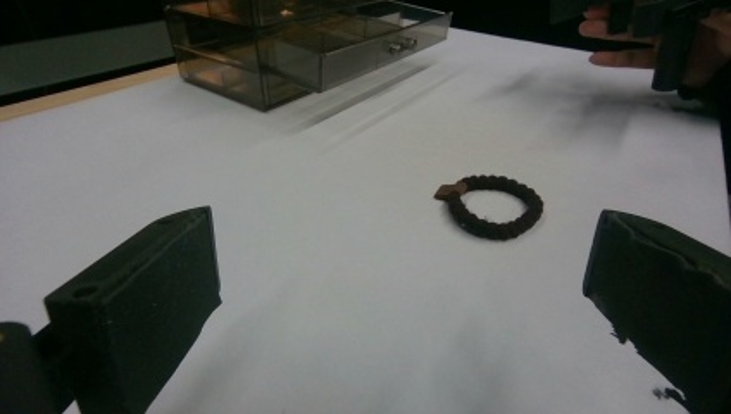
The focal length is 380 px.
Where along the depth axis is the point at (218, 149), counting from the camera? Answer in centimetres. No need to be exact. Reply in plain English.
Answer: Measured from the camera, the point at (218, 149) is 29 cm away.
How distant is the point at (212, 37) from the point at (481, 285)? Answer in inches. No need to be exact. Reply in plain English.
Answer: The straight-line distance between the point at (481, 285) and the point at (212, 37) is 12 in.
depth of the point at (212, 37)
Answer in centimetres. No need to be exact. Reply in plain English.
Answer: The distance between the lens and the point at (212, 37) is 34 cm.
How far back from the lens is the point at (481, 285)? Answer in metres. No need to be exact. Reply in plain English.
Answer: The camera sees the point at (481, 285) at a depth of 0.19 m.
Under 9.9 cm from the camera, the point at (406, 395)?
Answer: no
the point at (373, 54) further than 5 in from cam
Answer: yes
